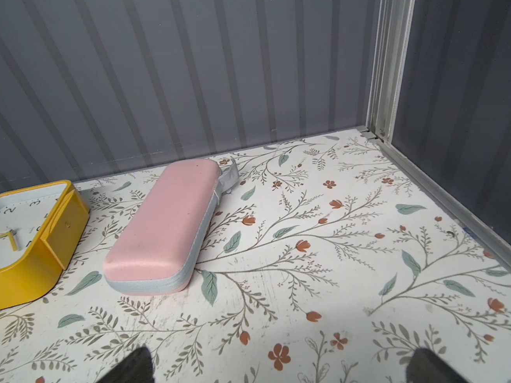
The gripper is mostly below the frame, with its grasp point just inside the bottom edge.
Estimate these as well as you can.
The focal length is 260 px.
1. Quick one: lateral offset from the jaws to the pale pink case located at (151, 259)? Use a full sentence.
The lateral shift required before the jaws line up with the pale pink case is 11.5 cm left.
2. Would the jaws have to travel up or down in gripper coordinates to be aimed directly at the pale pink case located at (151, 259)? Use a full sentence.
To aim directly at the pale pink case located at (151, 259), the end effector must shift, in its own frame, down.
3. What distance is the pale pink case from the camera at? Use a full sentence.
The estimated depth of the pale pink case from the camera is 22.4 cm.
